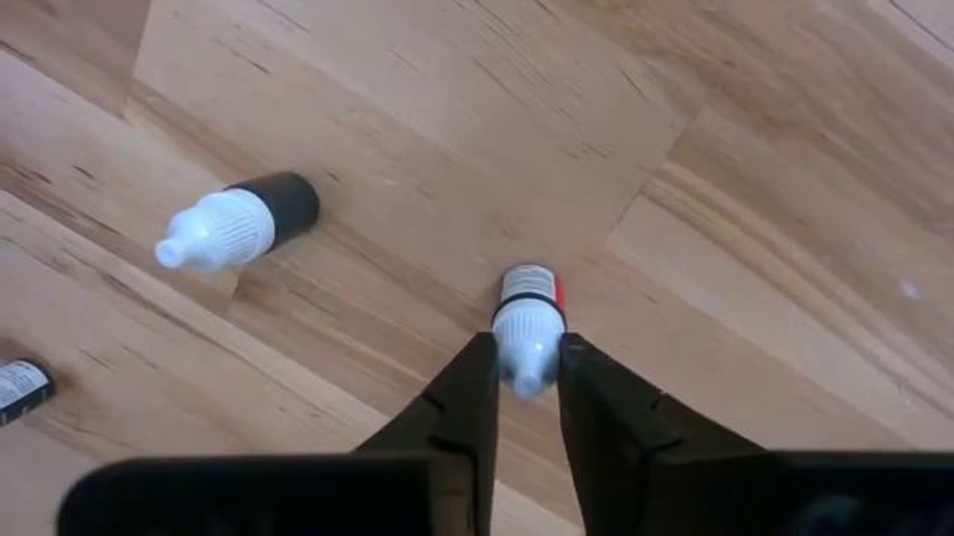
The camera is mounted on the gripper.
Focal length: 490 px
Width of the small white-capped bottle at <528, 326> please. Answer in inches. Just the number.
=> 0.6
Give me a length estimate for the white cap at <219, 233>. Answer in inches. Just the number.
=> 1.0
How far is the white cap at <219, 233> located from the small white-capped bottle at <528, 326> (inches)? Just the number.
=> 2.7
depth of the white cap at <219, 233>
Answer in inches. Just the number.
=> 4.1
